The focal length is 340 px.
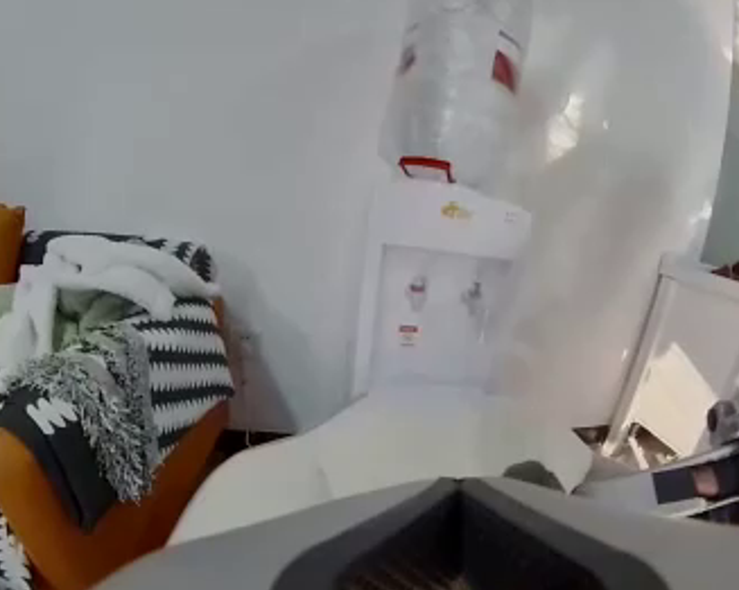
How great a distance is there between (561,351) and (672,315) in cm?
40.6

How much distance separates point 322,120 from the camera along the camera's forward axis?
76.7 cm

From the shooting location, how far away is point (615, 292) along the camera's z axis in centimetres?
91.0

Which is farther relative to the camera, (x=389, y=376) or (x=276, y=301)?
(x=276, y=301)

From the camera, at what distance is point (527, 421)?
19.95 inches

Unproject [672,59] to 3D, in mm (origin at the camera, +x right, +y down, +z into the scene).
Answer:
(953, -819, 723)

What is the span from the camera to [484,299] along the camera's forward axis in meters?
0.590

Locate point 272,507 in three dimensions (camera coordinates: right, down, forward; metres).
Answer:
(-0.130, 0.262, 0.386)

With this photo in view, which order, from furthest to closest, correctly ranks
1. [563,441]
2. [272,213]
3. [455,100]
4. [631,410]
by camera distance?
[631,410] > [272,213] > [455,100] > [563,441]

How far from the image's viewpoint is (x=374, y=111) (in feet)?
2.511

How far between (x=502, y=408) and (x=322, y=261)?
1.775 feet

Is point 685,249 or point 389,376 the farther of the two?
point 685,249

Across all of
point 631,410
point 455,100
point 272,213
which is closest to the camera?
point 455,100

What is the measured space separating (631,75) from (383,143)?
84.9 cm

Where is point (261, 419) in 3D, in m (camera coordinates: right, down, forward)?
(-0.315, 0.347, 0.936)

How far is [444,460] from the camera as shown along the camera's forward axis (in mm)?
462

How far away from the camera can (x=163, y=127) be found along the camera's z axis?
0.747m

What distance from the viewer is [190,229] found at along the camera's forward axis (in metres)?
0.810

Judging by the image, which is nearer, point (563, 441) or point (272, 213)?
point (563, 441)

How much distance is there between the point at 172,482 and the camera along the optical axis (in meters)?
0.502

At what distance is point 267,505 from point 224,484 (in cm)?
6.3

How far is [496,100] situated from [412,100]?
15.3 cm

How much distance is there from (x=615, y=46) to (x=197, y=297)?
1303 mm
